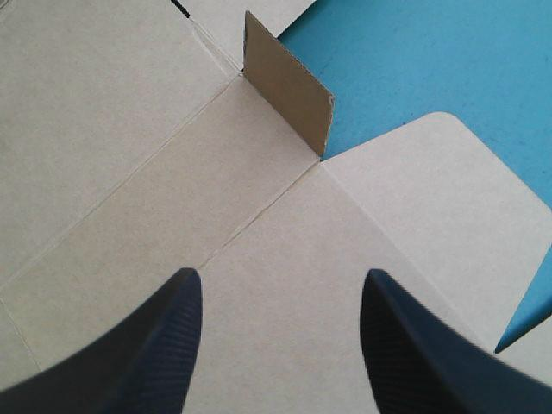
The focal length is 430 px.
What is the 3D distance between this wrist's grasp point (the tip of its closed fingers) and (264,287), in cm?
21.4

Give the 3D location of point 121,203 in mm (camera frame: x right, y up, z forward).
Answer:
(-129, -13, 358)

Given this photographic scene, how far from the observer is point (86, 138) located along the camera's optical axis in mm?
370

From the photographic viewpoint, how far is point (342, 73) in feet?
1.15

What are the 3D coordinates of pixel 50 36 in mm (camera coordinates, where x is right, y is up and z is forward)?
(-204, 137, 390)

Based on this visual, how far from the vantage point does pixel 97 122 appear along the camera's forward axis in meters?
0.37

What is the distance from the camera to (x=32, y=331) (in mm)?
355

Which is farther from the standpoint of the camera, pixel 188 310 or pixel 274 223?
pixel 274 223

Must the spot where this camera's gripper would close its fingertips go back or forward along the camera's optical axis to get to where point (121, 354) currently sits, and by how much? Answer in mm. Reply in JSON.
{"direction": "back", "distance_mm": 46}

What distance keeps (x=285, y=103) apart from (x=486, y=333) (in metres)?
0.22

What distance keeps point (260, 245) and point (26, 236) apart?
7.87 inches

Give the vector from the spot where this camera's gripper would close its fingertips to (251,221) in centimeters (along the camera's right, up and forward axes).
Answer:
(-2.0, 0.5, 21.9)

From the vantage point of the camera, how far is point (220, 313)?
1.087 feet

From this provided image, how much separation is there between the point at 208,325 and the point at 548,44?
34.1cm

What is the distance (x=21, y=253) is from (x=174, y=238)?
0.13 m

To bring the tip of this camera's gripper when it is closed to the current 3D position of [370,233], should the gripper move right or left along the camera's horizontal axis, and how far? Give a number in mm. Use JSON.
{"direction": "right", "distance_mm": 72}

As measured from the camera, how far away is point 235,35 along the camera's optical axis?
1.191ft

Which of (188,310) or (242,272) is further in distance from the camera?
(242,272)

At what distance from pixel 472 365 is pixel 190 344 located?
0.216 ft

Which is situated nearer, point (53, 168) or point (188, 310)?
point (188, 310)

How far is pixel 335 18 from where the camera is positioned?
356mm

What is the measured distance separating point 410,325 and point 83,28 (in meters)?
0.40

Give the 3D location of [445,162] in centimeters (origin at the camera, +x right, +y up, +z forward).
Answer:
(13.1, 1.9, 33.0)

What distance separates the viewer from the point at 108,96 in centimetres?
37.3

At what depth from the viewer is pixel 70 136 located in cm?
37.3
